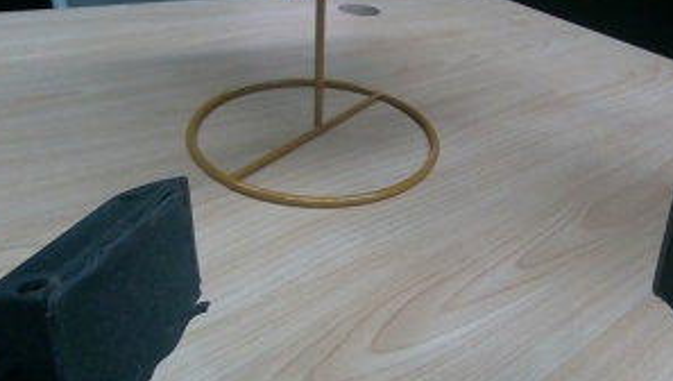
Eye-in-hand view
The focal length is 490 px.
**What distance is pixel (363, 375) from the camera at?
a) 182 millimetres
b) 85 millimetres**
a

**Can you tell if pixel (329, 359) is more than 100 millimetres away from the camera?
a) Yes
b) No**
a

**Give me the range from the camera to pixel (103, 64).
a) 814 millimetres
b) 397 millimetres
c) 193 millimetres**
b

**Let me know the depth of pixel (578, 363).
a) 188 millimetres
b) 397 millimetres**
a

**How much distance separates the camera from pixel (662, 363)?
a) 317 millimetres
b) 189 millimetres**
b

**depth of pixel (55, 80)
a) 236 millimetres
b) 368 millimetres**
b

**Along the viewing direction, how far away is pixel (55, 85)?
a) 364 millimetres
b) 672 millimetres**
a

